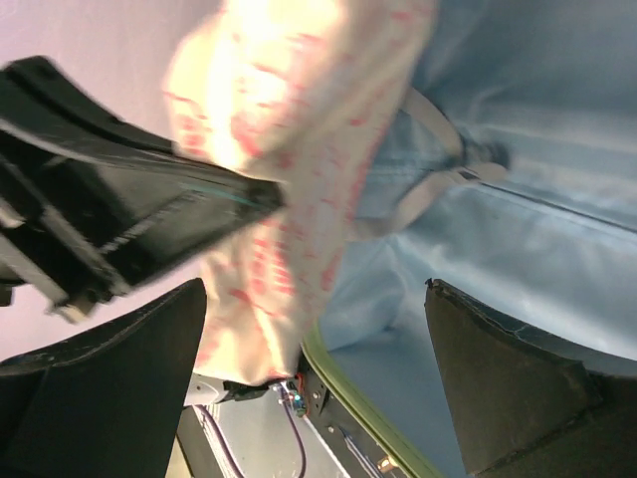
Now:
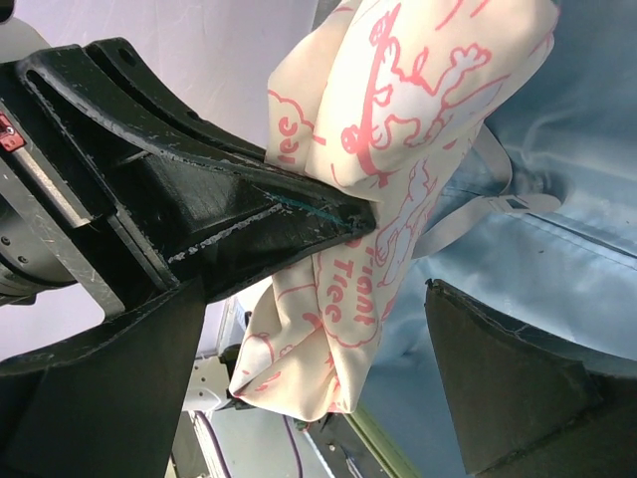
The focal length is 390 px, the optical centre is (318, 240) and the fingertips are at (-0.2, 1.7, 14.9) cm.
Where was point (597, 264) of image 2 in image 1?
[543, 222]
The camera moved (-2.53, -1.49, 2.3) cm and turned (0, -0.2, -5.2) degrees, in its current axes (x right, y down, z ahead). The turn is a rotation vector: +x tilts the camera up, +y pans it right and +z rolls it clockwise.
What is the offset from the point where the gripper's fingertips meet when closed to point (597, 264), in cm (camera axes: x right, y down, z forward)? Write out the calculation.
Same point in image 1: (543, 222)
Lens distortion: small
With the camera's turn undone = (543, 222) rotated by (0, 0.2, 5.2) degrees = (546, 243)
Parallax in x = 546 − 597 = -51 px
Pixels from centre = 546 − 318 = 228 px
Depth = (focal length × move right − pixels from centre × move ahead) ÷ parallax = (390 × (-2.53) − 228 × 2.3) ÷ (-51) = (-986.7 − 524.4) ÷ (-51) = -1511.1 ÷ (-51) = 29.6 cm
Right of the camera ≈ 21.5 cm
Down from the camera ≈ 1.9 cm
Offset = (right, down, depth) − fingertips = (21.5, 1.9, 29.6) − (-0.2, 1.7, 14.9) = (21.7, 0.2, 14.7) cm
Would the fingertips close on that exact spot? no
